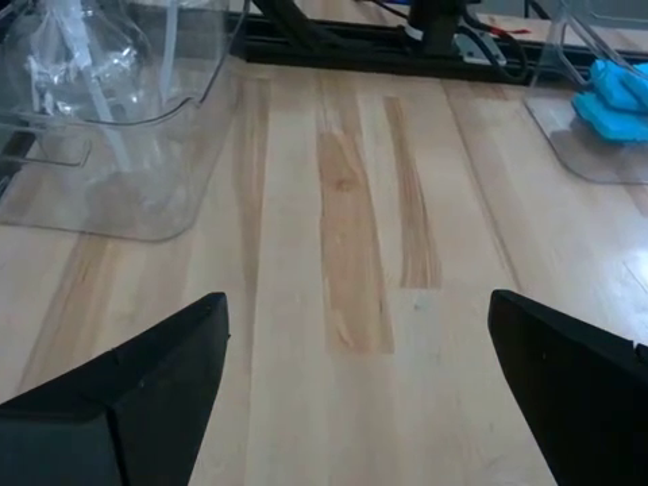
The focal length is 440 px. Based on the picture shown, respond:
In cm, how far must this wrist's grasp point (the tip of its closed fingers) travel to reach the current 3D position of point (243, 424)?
15.5

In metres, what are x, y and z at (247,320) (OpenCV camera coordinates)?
(-0.047, 0.048, 0.271)

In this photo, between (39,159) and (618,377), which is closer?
(618,377)

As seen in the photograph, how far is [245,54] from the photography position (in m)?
0.452

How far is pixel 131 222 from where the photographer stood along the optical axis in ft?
0.973

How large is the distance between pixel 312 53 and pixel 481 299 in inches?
12.02

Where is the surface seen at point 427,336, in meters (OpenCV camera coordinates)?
(0.065, 0.059, 0.277)

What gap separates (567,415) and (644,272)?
32.3 centimetres

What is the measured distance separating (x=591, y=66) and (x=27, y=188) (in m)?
0.495

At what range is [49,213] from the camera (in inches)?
11.39

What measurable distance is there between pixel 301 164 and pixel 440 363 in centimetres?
19.4

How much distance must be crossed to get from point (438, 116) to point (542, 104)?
12.7 cm

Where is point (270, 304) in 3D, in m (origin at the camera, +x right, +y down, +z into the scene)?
(-0.034, 0.039, 0.279)

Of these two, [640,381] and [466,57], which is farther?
[466,57]

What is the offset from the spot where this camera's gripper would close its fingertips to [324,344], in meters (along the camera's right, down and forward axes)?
(-0.011, 0.043, 0.157)

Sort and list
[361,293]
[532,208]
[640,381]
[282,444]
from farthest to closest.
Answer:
[532,208], [361,293], [282,444], [640,381]

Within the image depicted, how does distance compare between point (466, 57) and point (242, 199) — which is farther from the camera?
point (466, 57)

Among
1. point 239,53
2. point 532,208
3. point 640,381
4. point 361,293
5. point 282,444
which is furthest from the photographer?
point 239,53

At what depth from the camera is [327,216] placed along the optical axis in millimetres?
332

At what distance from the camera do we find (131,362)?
0.228 feet

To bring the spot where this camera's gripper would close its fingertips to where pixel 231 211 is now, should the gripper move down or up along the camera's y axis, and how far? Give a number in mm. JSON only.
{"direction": "up", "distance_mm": 42}

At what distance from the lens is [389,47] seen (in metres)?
0.472

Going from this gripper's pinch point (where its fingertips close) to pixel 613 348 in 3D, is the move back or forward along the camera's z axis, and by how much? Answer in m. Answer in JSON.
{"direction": "back", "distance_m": 0.035}

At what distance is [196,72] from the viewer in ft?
0.956

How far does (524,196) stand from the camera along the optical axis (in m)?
0.371

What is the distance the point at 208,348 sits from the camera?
9.0 centimetres
